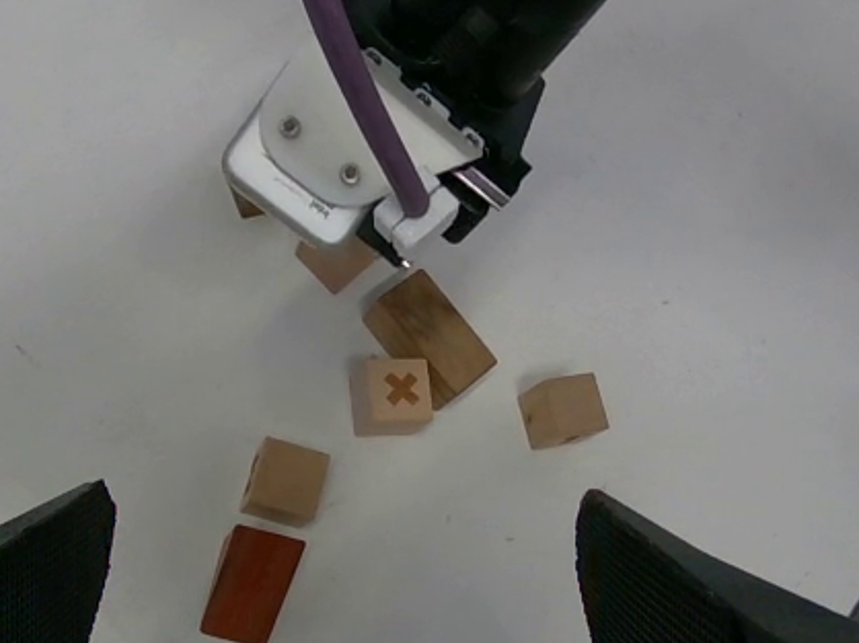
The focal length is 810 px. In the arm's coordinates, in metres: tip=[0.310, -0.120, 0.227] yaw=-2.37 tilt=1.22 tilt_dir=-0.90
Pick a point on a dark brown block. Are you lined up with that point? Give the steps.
Dark brown block: at (257, 563)
Going straight down, the gripper lands at: (230, 594)
Error right in the image ≈ 0.010 m
Error up in the image ≈ 0.011 m
Image right, in the arm's axes = (cos(yaw), sin(yaw)) = (cos(-2.37), sin(-2.37)) = (-0.717, -0.697)
Image up, in the arm's axes = (-sin(yaw), cos(yaw)) = (0.697, -0.717)
Move = error right · image right + error up · image up = 0.010 · (-0.717, -0.697) + 0.011 · (0.697, -0.717) = (0.000, -0.015) m
Goal = tip + move = (0.310, -0.120) + (0.000, -0.015) = (0.310, -0.135) m
Length of the move = √(0.000² + (-0.015)²) = 0.015 m
Lined up (within 0.02 m)? 0.015 < 0.02, so yes
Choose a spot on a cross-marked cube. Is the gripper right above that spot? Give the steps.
Cross-marked cube: at (389, 389)
Going straight down, the gripper lands at: (230, 594)
Error right in the image ≈ 0.065 m
Error up in the image ≈ 0.093 m
Image right, in the arm's axes = (cos(yaw), sin(yaw)) = (cos(-2.37), sin(-2.37)) = (-0.717, -0.697)
Image up, in the arm's axes = (-sin(yaw), cos(yaw)) = (0.697, -0.717)
Move = error right · image right + error up · image up = 0.065 · (-0.717, -0.697) + 0.093 · (0.697, -0.717) = (0.018, -0.112) m
Goal = tip + move = (0.310, -0.120) + (0.018, -0.112) = (0.328, -0.232) m
Length of the move = √(0.018² + (-0.112)²) = 0.113 m
Lined up (within 0.02 m)? 0.113 ≥ 0.02, so no
